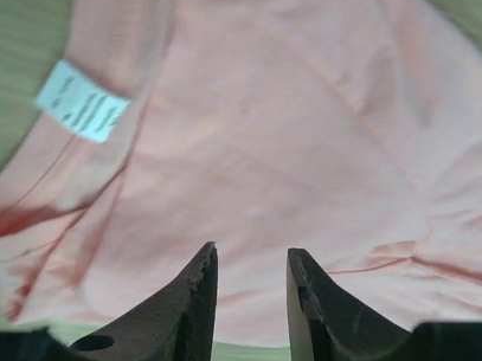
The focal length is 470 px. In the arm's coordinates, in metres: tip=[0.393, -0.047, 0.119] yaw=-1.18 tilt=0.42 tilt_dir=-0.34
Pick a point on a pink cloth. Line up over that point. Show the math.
Pink cloth: at (313, 111)
Going straight down, the gripper lands at: (197, 123)
Error right in the picture ≈ 0.062 m
Error up in the picture ≈ -0.001 m
Picture right, in the arm's axes = (cos(yaw), sin(yaw)) = (cos(-1.18), sin(-1.18)) = (0.381, -0.925)
Picture up, in the arm's axes = (-sin(yaw), cos(yaw)) = (0.925, 0.381)
Move = error right × picture right + error up × picture up = 0.062 × (0.381, -0.925) + (-0.001) × (0.925, 0.381) = (0.023, -0.058) m
Target = tip + move = (0.393, -0.047) + (0.023, -0.058) = (0.416, -0.105) m
Distance to move = √(0.023² + (-0.058)²) = 0.062 m
Lined up before the move (within 0.02 m)? 0.062 ≥ 0.02, so no
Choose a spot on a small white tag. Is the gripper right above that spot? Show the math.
Small white tag: at (70, 97)
Going straight down, the gripper lands at: (197, 123)
Error right in the picture ≈ -0.055 m
Error up in the picture ≈ 0.023 m
Picture right, in the arm's axes = (cos(yaw), sin(yaw)) = (cos(-1.18), sin(-1.18)) = (0.381, -0.925)
Picture up, in the arm's axes = (-sin(yaw), cos(yaw)) = (0.925, 0.381)
Move = error right × picture right + error up × picture up = -0.055 × (0.381, -0.925) + 0.023 × (0.925, 0.381) = (0.000, 0.060) m
Target = tip + move = (0.393, -0.047) + (0.000, 0.060) = (0.393, 0.013) m
Distance to move = √(0.000² + 0.060²) = 0.060 m
Lined up (within 0.02 m)? 0.060 ≥ 0.02, so no
